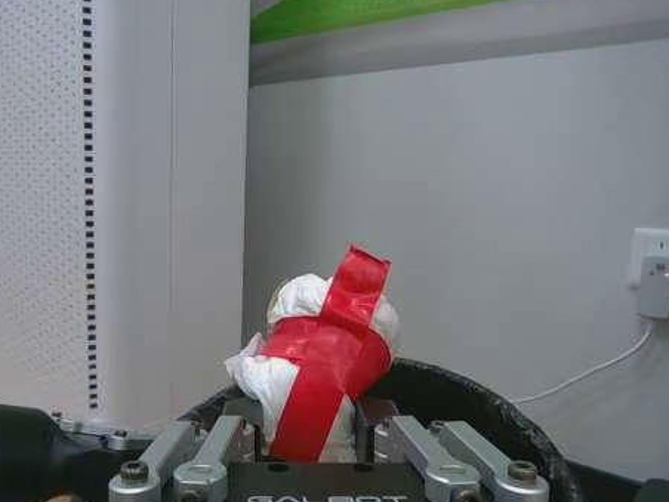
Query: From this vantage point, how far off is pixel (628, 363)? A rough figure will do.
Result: 88 centimeters
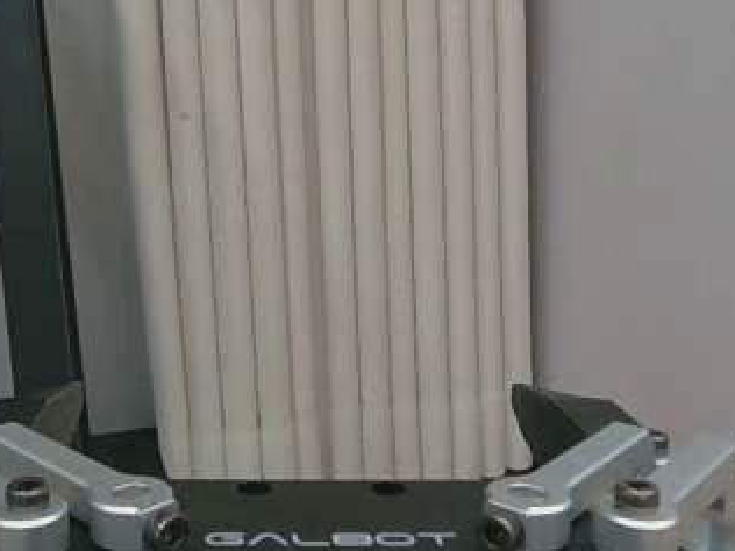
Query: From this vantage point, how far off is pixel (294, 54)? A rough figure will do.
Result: 77 centimeters
